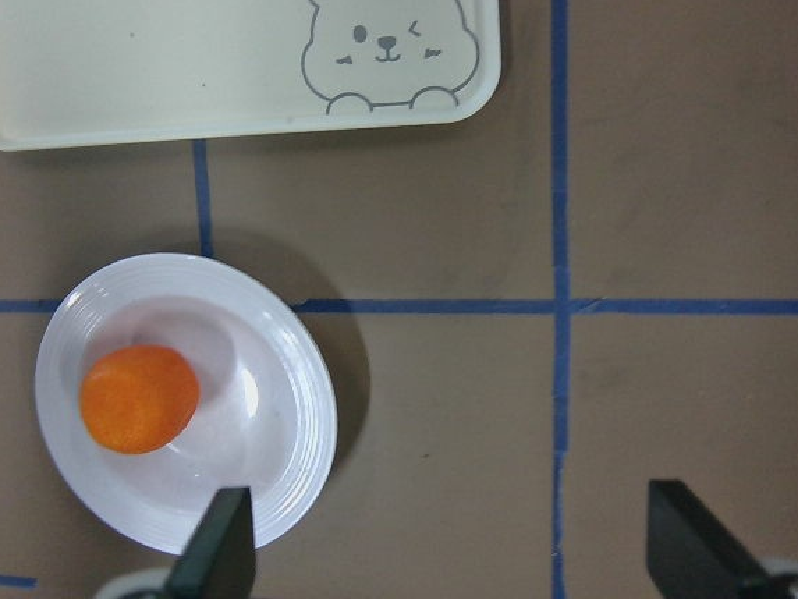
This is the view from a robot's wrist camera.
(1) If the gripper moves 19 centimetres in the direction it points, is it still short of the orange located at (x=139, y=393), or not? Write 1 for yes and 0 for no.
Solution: 1
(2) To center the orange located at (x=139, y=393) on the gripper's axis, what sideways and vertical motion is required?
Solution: To line the gripper up with the orange located at (x=139, y=393) in its own frame, it should move 18.1 centimetres left and 5.5 centimetres down.
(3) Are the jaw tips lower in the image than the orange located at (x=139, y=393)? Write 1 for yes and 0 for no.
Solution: 1.
